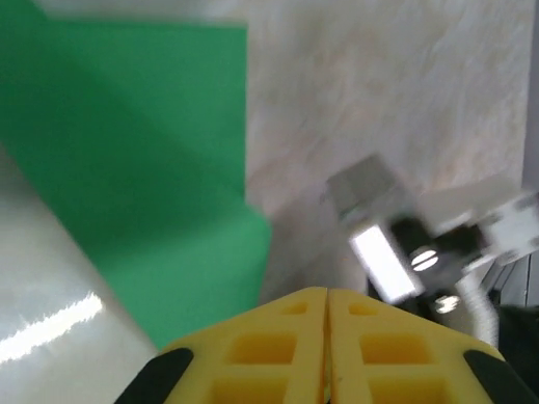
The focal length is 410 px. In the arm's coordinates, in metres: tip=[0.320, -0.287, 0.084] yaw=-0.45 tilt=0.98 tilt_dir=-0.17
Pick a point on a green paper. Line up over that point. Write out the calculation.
Green paper: at (123, 113)
Spot straight below the gripper: (152, 234)
Offset right in the image ≈ -0.005 m
Offset up in the image ≈ 0.041 m
Image right, in the arm's axes = (cos(yaw), sin(yaw)) = (cos(-0.45), sin(-0.45)) = (0.900, -0.435)
Image up, in the arm's axes = (-sin(yaw), cos(yaw)) = (0.435, 0.900)
Move = offset right × image right + offset up × image up = -0.005 × (0.900, -0.435) + 0.041 × (0.435, 0.900) = (0.013, 0.039) m
Target = tip + move = (0.320, -0.287) + (0.013, 0.039) = (0.333, -0.248) m
Distance to move = √(0.013² + 0.039²) = 0.041 m
Lined up before the move (within 0.02 m)? 0.041 ≥ 0.02, so no
